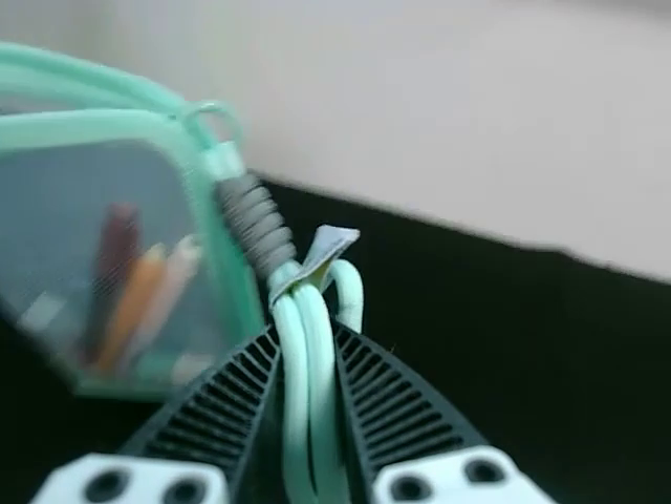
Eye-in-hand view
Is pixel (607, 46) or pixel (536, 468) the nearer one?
pixel (536, 468)
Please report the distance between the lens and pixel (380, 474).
around 7.9 cm
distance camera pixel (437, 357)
around 35.5 cm
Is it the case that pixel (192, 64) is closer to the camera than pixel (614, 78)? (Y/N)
N
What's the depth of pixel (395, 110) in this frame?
around 43.2 cm
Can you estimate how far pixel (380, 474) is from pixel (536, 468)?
around 26.6 cm
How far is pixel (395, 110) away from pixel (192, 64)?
around 20.4 cm
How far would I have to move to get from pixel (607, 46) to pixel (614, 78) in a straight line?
around 2.6 cm
